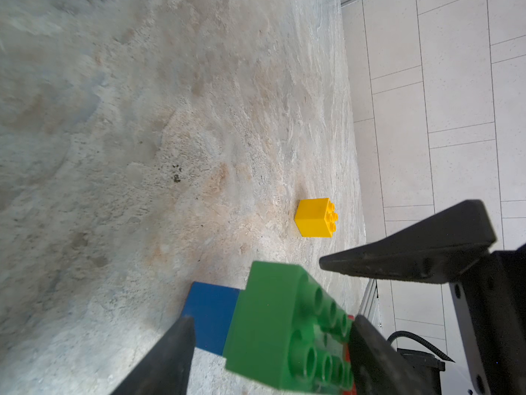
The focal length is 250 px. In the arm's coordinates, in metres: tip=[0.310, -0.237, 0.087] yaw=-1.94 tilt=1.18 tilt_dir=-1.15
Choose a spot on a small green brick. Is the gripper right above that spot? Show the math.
Small green brick: at (281, 352)
Going straight down, the gripper lands at: (271, 324)
Error right in the picture ~ -0.023 m (measured in the arm's xy plane; from this camera angle, the point appears right of the landing spot)
Error up in the picture ~ 0.001 m
Picture right, in the arm's axes = (cos(yaw), sin(yaw)) = (cos(-1.94), sin(-1.94)) = (-0.361, -0.933)
Picture up, in the arm's axes = (-sin(yaw), cos(yaw)) = (0.933, -0.361)
Move = error right * picture right + error up * picture up = -0.023 * (-0.361, -0.933) + 0.001 * (0.933, -0.361) = (0.009, 0.021) m
Target = tip + move = (0.310, -0.237) + (0.009, 0.021) = (0.319, -0.216) m
Distance to move = sqrt(0.009**2 + 0.021**2) = 0.023 m
Lined up (within 0.02 m)? 0.023 >= 0.02, so no
